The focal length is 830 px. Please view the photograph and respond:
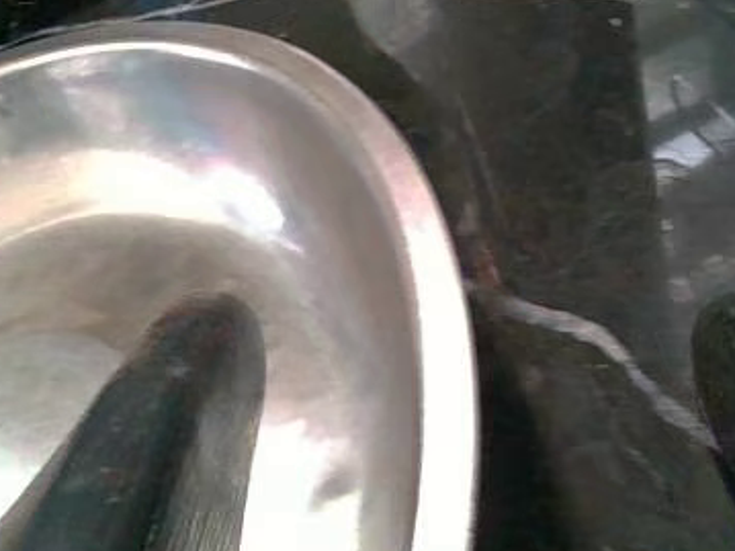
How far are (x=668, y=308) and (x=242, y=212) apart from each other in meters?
0.08

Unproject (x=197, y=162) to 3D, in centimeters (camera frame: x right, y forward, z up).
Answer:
(-3.4, 16.3, 2.2)

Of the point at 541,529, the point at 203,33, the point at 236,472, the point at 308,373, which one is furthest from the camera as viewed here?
the point at 203,33

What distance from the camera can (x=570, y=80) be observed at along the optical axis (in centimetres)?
15.7

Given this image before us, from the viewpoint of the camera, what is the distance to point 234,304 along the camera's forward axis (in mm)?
96

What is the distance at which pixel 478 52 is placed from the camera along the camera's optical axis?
171mm

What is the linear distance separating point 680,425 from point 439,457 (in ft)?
0.15

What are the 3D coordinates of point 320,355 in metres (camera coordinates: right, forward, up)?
(-0.007, 0.131, -0.013)

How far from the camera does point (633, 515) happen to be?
4.15 inches

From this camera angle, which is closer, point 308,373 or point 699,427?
point 699,427

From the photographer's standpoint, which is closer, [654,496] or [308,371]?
[654,496]

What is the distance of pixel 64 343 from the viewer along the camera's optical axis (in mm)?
161

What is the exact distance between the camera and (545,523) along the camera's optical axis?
0.11m

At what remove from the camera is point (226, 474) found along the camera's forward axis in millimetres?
83

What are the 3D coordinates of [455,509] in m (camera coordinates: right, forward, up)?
(0.009, 0.080, -0.023)

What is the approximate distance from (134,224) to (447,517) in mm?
111

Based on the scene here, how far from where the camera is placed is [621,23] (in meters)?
0.16

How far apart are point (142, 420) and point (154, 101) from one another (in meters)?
0.10

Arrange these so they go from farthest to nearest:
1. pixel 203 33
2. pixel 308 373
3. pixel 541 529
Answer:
1. pixel 203 33
2. pixel 308 373
3. pixel 541 529

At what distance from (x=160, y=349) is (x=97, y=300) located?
0.09 m

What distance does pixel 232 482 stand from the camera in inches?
3.37

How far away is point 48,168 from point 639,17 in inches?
5.02

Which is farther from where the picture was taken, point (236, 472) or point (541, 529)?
point (541, 529)
